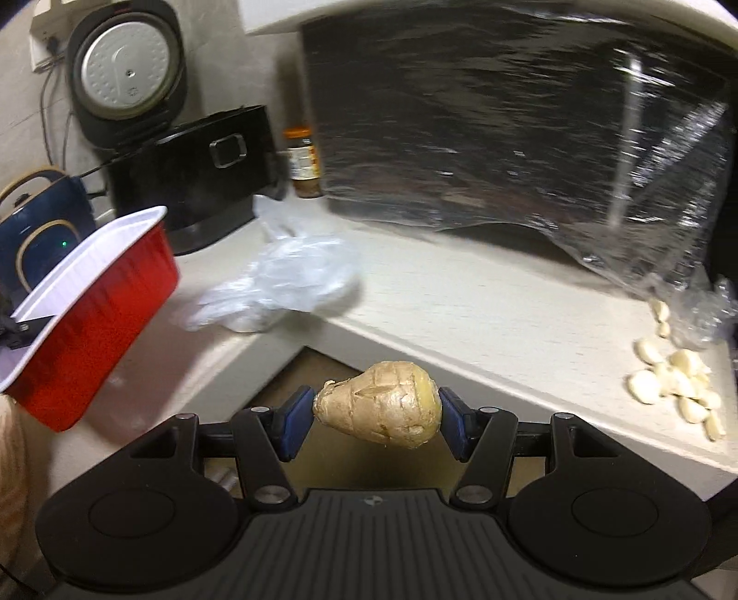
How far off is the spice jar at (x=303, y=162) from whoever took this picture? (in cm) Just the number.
50.1

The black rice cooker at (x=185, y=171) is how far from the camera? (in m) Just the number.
0.374

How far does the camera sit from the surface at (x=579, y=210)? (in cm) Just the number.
25.1

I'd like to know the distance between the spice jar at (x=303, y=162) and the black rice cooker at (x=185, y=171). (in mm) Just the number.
193

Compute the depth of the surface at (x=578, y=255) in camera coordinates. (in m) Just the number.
0.270

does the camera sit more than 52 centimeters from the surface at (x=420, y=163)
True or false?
false

